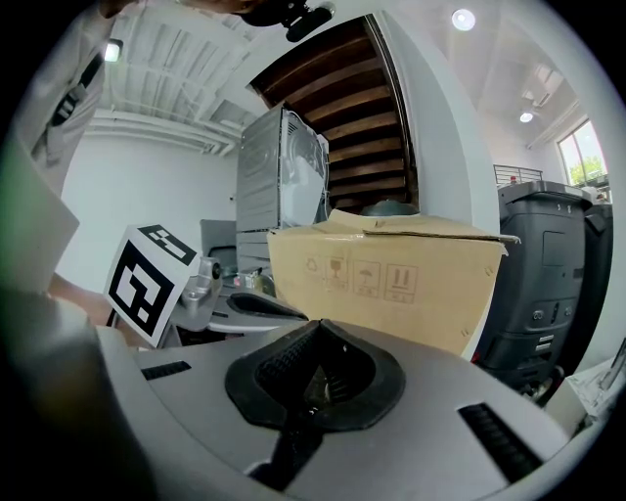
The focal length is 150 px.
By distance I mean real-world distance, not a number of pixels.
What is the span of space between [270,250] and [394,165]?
1830 millimetres

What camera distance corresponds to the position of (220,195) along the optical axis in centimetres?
208.9

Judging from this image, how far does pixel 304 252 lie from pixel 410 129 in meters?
2.124

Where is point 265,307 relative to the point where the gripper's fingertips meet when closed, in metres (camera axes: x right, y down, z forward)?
(-0.058, 0.019, 0.060)

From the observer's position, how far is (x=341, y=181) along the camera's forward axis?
2.041 m

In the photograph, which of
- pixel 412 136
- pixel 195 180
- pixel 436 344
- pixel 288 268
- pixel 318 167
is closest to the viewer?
pixel 436 344

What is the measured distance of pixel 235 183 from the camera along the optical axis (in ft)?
7.480

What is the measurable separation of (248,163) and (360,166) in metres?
1.434

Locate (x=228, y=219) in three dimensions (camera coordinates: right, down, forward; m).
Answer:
(-1.517, -0.487, 2.226)

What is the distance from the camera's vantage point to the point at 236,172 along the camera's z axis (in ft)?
7.444

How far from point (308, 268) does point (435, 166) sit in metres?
0.924

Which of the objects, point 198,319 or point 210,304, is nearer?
point 198,319

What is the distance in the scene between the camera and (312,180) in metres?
0.915

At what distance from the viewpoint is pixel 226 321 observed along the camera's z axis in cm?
10.1

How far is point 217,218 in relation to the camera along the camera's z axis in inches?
81.67

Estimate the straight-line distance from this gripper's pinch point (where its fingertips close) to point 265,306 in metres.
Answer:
0.085

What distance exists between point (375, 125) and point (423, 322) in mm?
1718

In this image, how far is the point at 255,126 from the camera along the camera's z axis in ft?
2.702

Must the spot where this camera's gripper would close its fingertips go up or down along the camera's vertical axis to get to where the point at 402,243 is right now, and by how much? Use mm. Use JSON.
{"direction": "up", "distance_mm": 62}

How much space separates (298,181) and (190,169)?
2.127m

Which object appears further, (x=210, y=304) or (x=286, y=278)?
(x=286, y=278)

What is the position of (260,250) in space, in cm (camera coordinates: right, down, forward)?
(-35.5, 0.8, 86.5)

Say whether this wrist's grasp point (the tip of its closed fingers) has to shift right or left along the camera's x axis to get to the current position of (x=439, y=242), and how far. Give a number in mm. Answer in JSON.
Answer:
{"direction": "right", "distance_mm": 184}

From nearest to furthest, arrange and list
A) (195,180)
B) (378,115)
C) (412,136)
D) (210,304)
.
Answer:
(210,304), (378,115), (412,136), (195,180)

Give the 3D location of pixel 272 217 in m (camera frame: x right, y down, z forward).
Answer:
(-0.257, -0.171, 0.785)

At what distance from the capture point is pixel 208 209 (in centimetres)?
194.5
